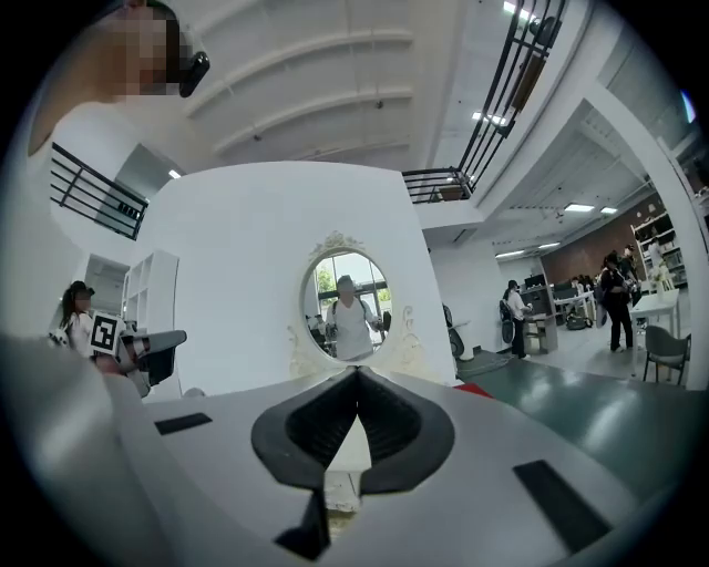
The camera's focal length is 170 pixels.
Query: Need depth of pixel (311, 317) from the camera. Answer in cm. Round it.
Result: 85
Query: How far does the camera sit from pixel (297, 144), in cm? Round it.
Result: 369
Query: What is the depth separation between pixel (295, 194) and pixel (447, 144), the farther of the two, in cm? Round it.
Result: 240
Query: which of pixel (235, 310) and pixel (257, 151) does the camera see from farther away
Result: pixel (257, 151)
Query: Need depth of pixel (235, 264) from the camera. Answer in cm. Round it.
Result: 95
